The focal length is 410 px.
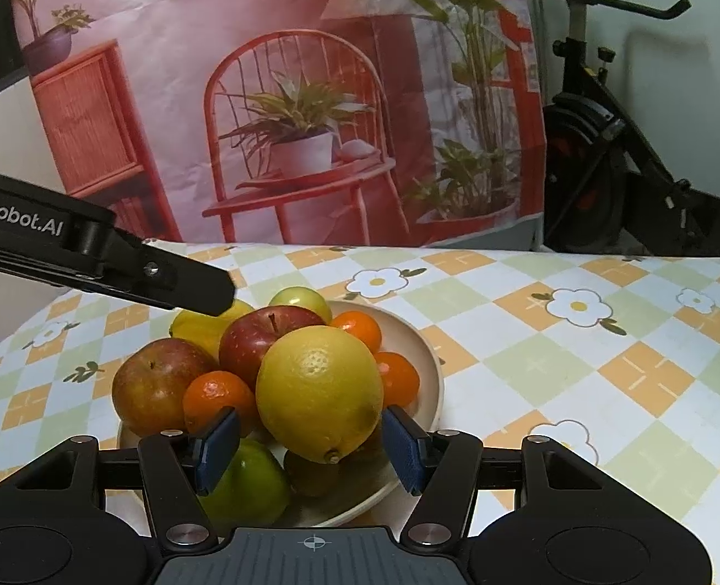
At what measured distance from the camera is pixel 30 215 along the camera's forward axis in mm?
77

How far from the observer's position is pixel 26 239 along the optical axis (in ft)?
0.255

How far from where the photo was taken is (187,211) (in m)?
0.828

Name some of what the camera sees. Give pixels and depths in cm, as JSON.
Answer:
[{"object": "green apple", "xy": [246, 489], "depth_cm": 15.4}, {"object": "printed backdrop", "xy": [301, 98], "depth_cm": 82.0}, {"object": "large lemon", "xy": [320, 390], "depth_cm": 13.6}, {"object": "beige plate", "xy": [431, 368], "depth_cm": 22.8}, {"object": "duller red apple", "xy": [158, 384], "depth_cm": 19.9}]

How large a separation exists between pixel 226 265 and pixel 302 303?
24.0 cm

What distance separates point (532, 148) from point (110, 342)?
1152 mm

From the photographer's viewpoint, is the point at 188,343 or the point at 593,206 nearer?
the point at 188,343

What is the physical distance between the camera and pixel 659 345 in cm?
23.8

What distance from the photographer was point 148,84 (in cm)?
67.9

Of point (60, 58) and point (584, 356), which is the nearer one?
point (584, 356)

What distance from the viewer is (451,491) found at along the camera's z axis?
69mm

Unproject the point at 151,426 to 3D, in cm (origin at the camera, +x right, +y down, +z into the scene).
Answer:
(-11.4, 7.3, 19.7)

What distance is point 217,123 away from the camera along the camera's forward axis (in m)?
0.776

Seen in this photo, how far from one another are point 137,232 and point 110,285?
2.618 feet

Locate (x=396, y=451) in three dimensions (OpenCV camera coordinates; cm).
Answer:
(1.1, 4.3, 10.6)

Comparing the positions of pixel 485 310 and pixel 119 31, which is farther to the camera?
pixel 119 31

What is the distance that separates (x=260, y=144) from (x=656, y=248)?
3.512 feet

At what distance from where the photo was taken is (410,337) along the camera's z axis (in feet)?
0.842
